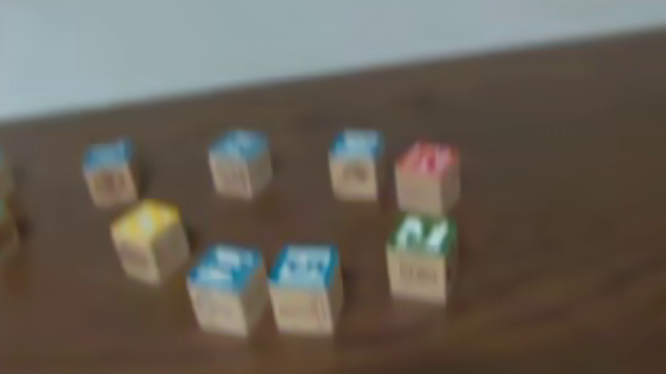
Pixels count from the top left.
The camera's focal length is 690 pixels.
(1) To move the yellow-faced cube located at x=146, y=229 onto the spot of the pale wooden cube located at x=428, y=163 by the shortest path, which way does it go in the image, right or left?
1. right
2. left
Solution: 1. right
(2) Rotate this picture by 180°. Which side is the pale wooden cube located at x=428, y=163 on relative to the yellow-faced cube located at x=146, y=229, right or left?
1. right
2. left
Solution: 2. left
